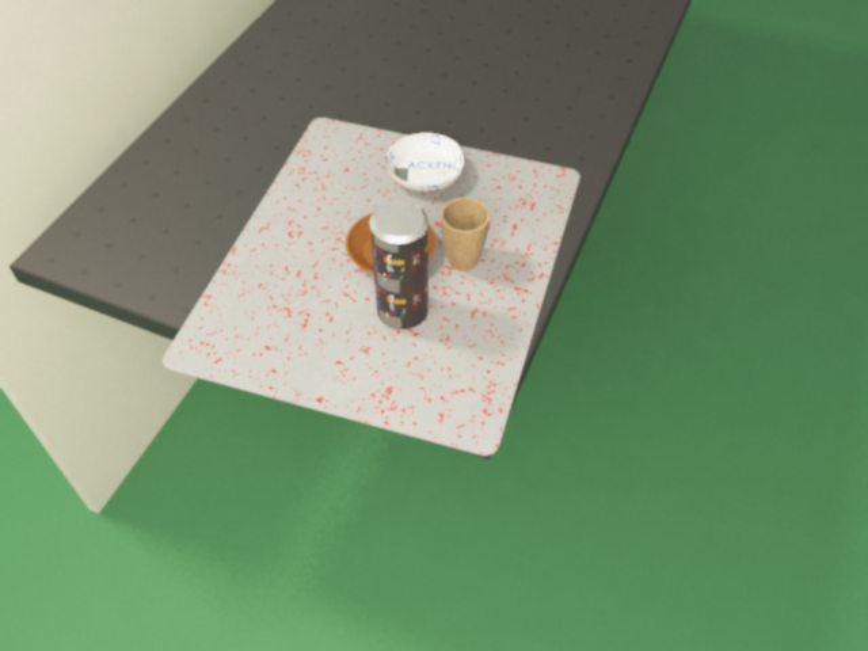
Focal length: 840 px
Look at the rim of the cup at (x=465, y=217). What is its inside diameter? 4.5cm
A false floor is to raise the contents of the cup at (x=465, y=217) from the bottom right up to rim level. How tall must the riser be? 6.2cm
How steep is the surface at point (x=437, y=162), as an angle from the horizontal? 0 deg
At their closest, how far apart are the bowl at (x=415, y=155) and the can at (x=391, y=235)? 13.8cm
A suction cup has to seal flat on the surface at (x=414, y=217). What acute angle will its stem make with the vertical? 1 deg
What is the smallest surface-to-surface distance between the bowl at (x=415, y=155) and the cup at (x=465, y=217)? 7.6cm
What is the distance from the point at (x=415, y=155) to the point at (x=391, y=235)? 28.7cm
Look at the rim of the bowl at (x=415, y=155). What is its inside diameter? 8.8cm
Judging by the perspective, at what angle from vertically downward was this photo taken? 38 deg
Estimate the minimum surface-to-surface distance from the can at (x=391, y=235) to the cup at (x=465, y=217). 4.4cm
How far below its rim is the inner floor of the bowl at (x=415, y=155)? 1.8cm
